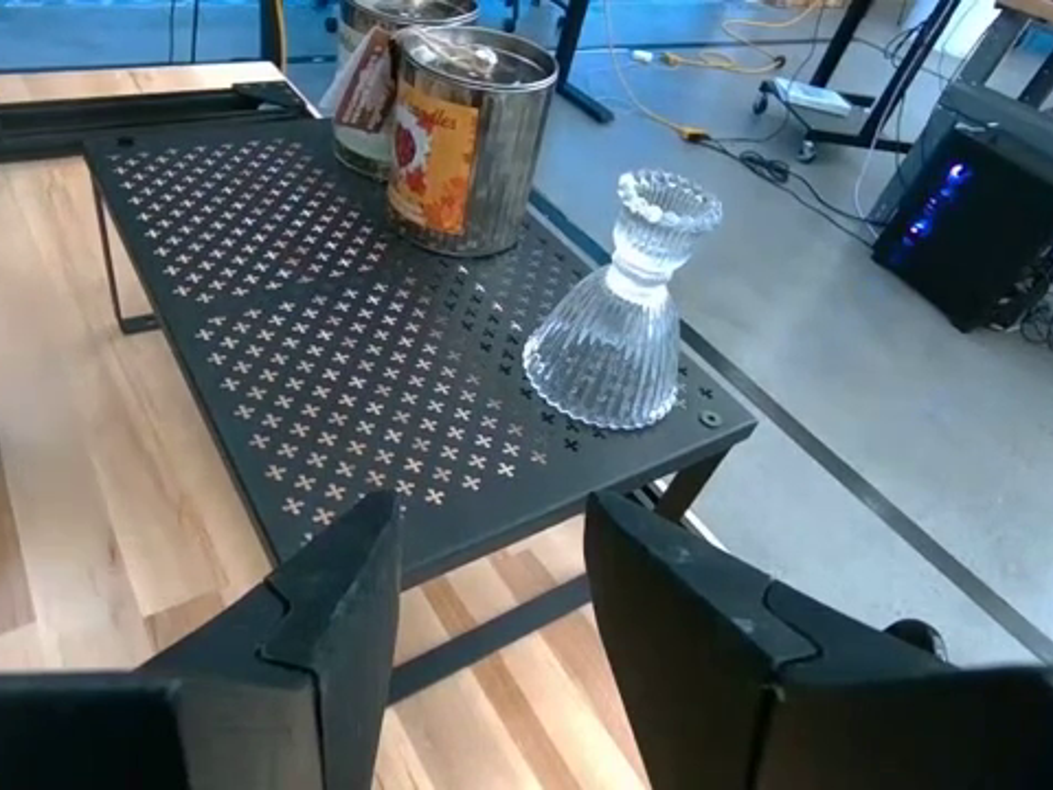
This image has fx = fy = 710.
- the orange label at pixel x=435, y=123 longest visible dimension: 60 mm
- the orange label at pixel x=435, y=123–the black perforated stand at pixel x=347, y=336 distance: 106 mm
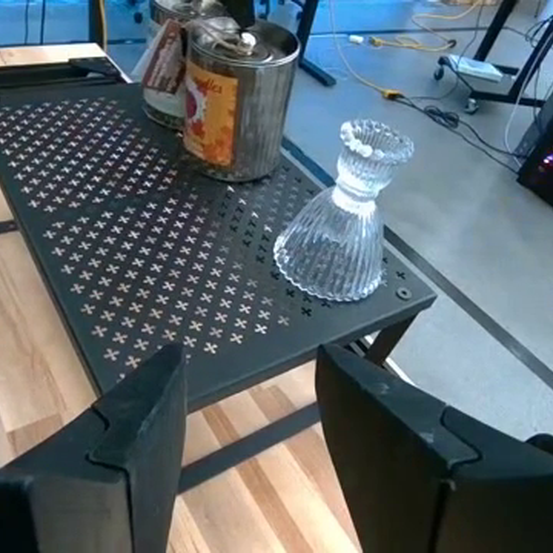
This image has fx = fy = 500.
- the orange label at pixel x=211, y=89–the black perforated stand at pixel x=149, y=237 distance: 106 mm
